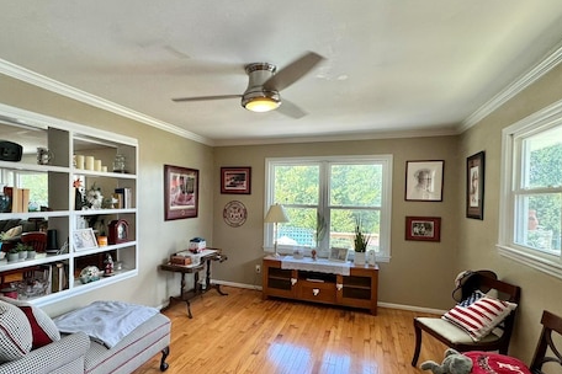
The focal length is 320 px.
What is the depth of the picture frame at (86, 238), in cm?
304.0
